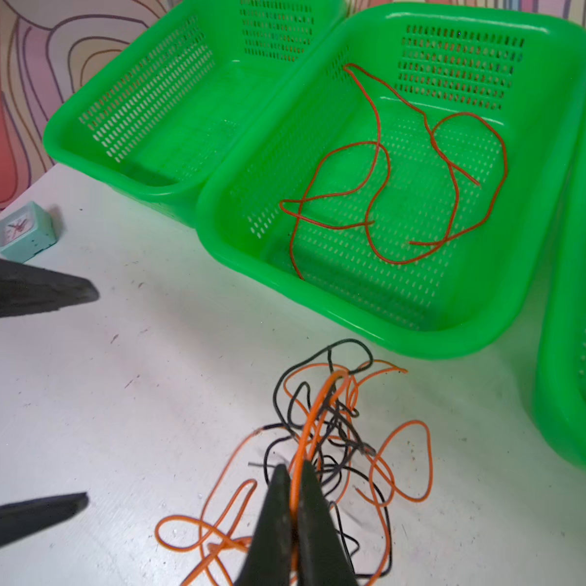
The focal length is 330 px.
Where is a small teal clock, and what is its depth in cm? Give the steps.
Location: (25, 230)
Edges: (12, 213), (36, 253)
Apparent span = √((36 - 12)² + (253 - 213)²) = 47 px
Actual span ≈ 6.5 cm
Depth = focal length × actual span / apparent span = 330 × 6.5 / 47 = 45.6 cm
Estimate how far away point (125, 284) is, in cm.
39.4
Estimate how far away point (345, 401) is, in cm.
28.7
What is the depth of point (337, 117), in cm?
41.8
